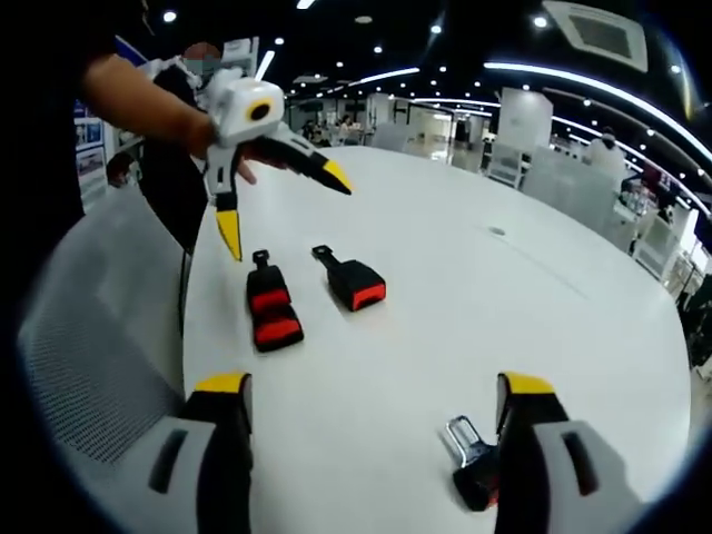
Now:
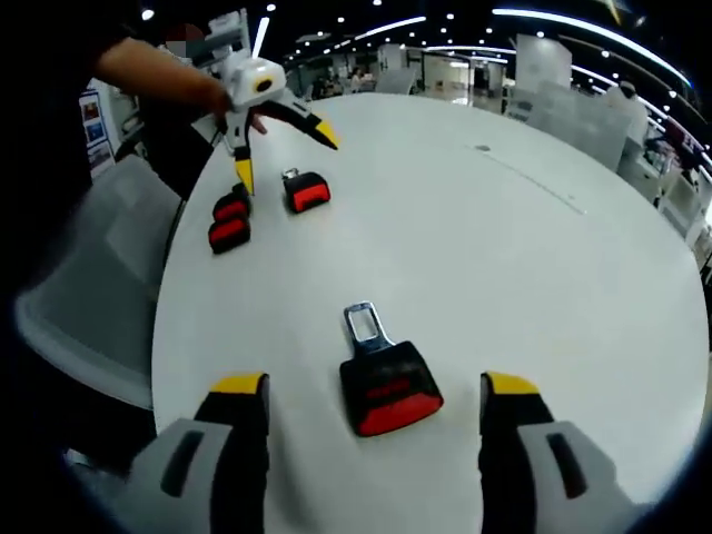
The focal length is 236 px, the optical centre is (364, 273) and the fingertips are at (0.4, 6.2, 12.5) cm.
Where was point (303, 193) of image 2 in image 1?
[363, 292]
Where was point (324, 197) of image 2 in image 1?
[379, 297]
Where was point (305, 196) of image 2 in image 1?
[363, 296]
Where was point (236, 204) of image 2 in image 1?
[278, 293]
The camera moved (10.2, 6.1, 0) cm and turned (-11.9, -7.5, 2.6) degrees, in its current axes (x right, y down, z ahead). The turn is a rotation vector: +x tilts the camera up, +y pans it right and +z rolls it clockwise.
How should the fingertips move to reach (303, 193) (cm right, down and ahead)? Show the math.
In image 1: (363, 292)
Lens distortion: small
Without the rotation = (363, 292) rotated by (11.9, 7.5, -2.6) degrees = (394, 242)
Disparity in x = 394 - 303 = 91 px
Pixels from centre = 394 - 364 = 30 px
Depth = (focal length × move right - pixels from centre × move ahead) / disparity = (236 × 10.2 - 30 × 0) / 91 = (2407.2 - 0) / 91 = 2407.2 / 91 = 26.5 cm
Right of the camera ≈ -7.3 cm
Down from the camera ≈ -9.6 cm
Offset = (right, down, depth) - fingertips = (-7.3, -9.6, 26.5) - (0.4, 6.2, 12.5) = (-7.7, -15.8, 14.0) cm
If I closed now, would that point be between the fingertips? no
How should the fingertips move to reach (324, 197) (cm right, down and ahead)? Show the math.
In image 1: (379, 297)
Lens distortion: small
Without the rotation = (379, 297) rotated by (11.9, 7.5, -2.6) degrees = (411, 246)
Disparity in x = 411 - 324 = 87 px
Pixels from centre = 411 - 364 = 47 px
Depth = (focal length × move right - pixels from centre × move ahead) / disparity = (236 × 10.2 - 47 × 0) / 87 = (2407.2 - 0) / 87 = 2407.2 / 87 = 27.7 cm
Right of the camera ≈ -4.9 cm
Down from the camera ≈ -9.3 cm
Offset = (right, down, depth) - fingertips = (-4.9, -9.3, 27.7) - (0.4, 6.2, 12.5) = (-5.3, -15.5, 15.2) cm
If I closed now, would that point be between the fingertips? no
